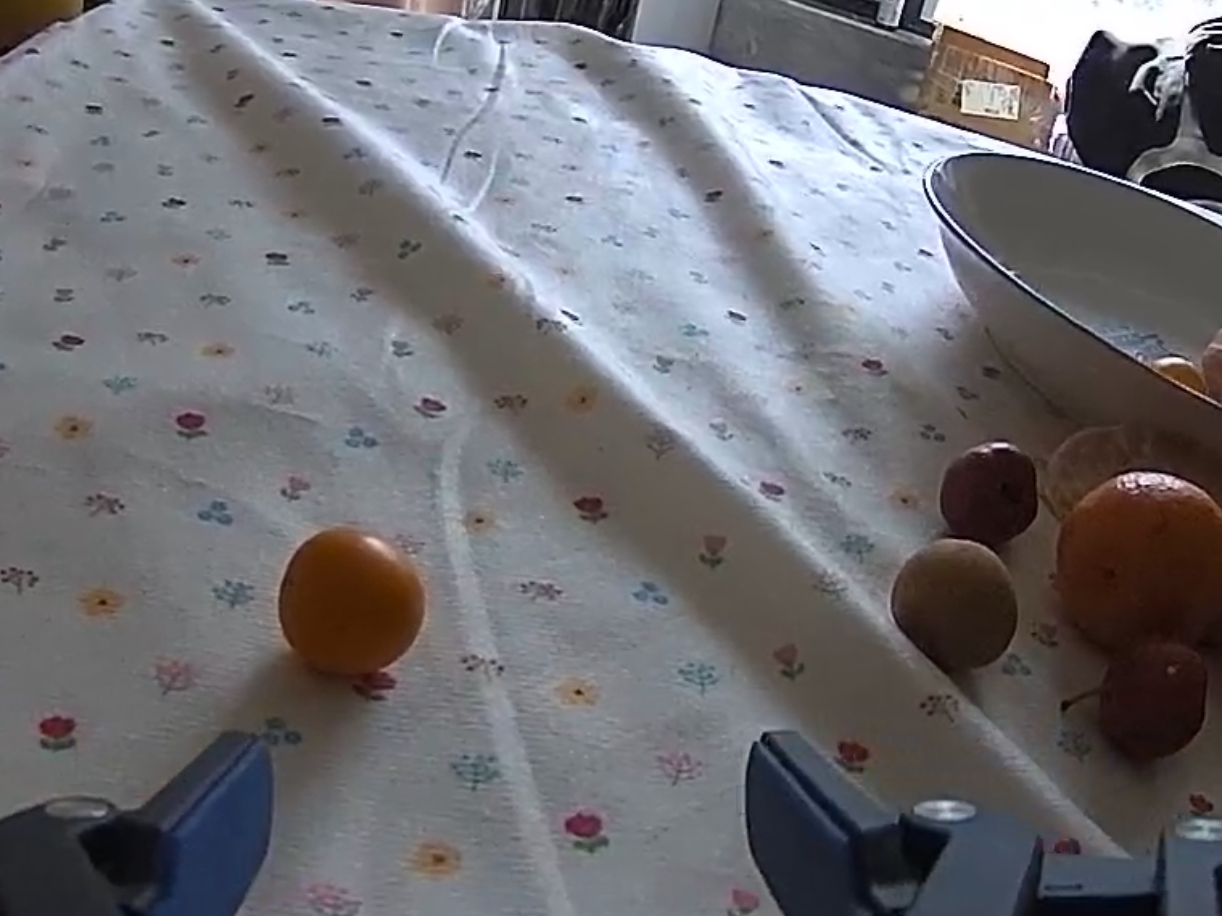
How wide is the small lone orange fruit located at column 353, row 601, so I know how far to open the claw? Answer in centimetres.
About 2.6 centimetres
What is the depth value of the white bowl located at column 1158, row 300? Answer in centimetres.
About 42.5 centimetres
